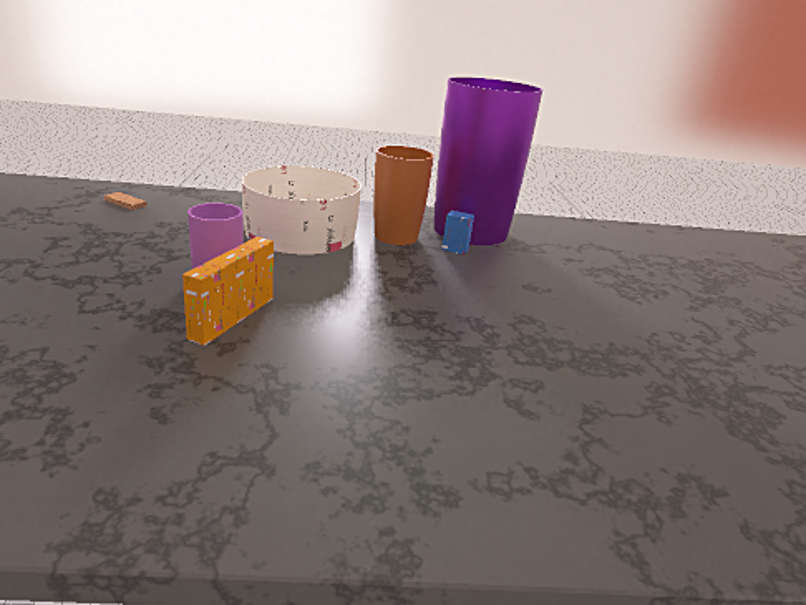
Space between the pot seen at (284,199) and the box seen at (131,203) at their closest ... 166 millimetres
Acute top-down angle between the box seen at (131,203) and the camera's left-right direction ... 29°
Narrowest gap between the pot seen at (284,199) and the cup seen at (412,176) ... 19 millimetres
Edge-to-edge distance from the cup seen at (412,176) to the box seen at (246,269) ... 228 millimetres
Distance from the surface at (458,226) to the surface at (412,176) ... 95 millimetres
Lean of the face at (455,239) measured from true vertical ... 0°
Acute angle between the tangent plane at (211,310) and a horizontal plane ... 90°
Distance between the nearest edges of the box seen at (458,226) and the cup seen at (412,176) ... 36 millimetres
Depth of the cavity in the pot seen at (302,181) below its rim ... 70 millimetres
